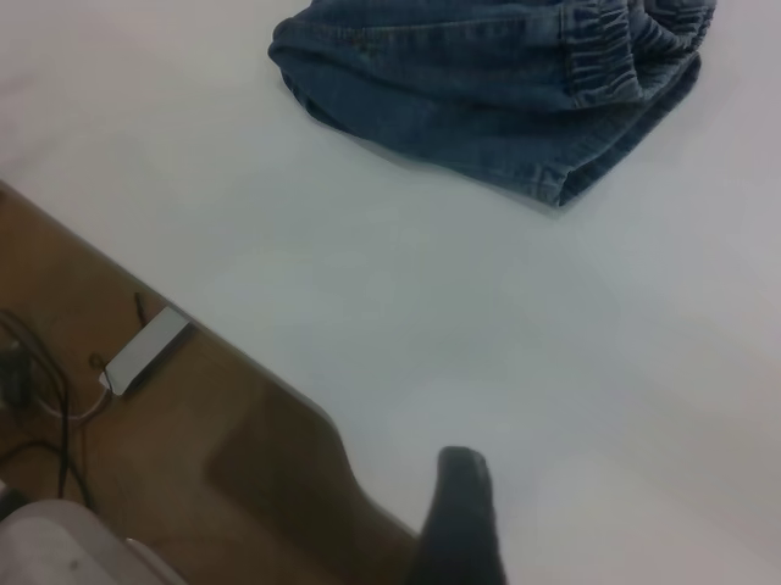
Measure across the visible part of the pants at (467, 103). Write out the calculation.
Real size ≈ 27.8 cm
Edge pixels: (299, 103), (679, 103)
Apparent size = 679 − 299 = 380 px
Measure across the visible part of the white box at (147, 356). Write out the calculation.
Real size ≈ 7.0 cm
Edge pixels: (132, 340), (157, 366)
Apparent size = √((157 − 132)² + (366 − 340)²) = 36 px
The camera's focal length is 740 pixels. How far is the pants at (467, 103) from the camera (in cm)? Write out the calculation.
Distance = focal length × real size ÷ apparent size = 740 × 27.8 ÷ 380 = 54.1 cm
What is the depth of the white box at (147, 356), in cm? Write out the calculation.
Distance = focal length × real size ÷ apparent size = 740 × 7.0 ÷ 36 = 143.9 cm
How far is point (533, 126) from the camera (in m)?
0.508
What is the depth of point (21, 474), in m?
1.350
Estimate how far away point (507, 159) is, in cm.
50.3
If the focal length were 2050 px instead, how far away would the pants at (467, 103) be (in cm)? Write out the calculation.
Distance = focal length × real size ÷ apparent size = 2050 × 27.8 ÷ 380 = 150.0 cm
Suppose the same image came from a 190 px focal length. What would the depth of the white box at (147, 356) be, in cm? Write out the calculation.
Distance = focal length × real size ÷ apparent size = 190 × 7.0 ÷ 36 = 36.9 cm
